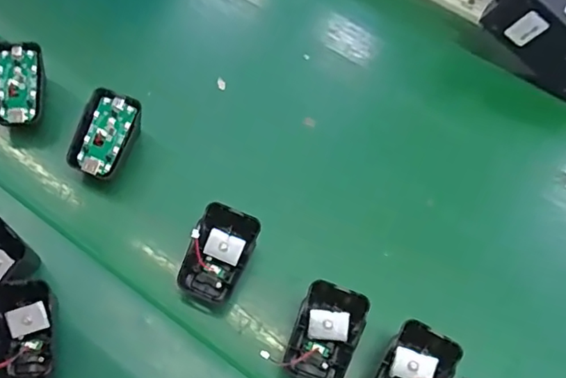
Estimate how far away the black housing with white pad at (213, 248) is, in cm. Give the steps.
Edges: (236, 209), (193, 298)
Physical span ≈ 7.4 cm
Span in the image = sqrt((236 - 193)^2 + (298 - 209)^2) = 99 px
Focal length ≈ 540 px
Distance = focal length * physical span / span in the image = 540 * 7.4 / 99 = 40.4 cm
